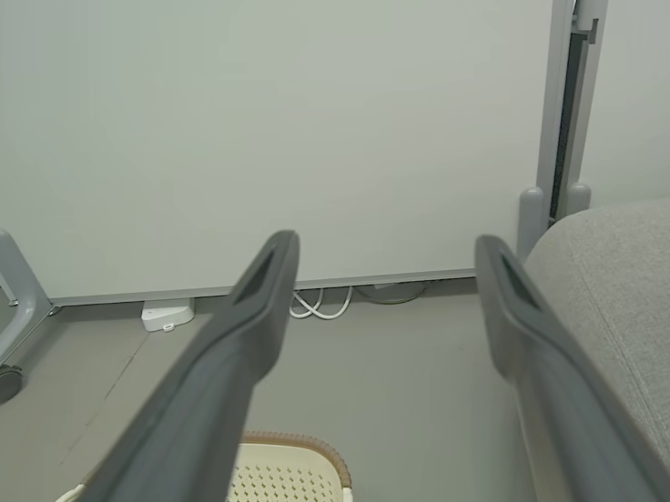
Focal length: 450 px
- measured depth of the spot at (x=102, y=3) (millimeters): 607
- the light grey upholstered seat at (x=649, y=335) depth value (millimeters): 295
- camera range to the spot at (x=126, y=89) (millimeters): 672
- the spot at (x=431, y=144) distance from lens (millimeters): 674
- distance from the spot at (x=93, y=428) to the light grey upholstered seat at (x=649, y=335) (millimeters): 786
